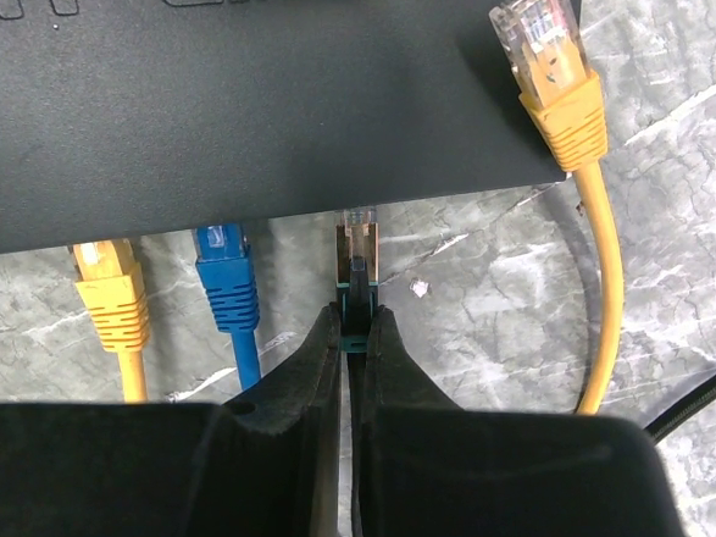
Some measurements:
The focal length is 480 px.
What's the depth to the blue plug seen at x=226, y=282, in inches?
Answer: About 4.9 inches
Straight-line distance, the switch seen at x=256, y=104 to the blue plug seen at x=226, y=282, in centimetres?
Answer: About 4.6 centimetres
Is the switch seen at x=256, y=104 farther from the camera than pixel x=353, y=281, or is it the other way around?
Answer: Pixel x=353, y=281
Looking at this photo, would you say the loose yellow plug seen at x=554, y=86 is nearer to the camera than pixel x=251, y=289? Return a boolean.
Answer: True
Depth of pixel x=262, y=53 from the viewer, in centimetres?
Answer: About 9.5 centimetres
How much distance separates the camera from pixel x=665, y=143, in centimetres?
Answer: About 14.2 centimetres
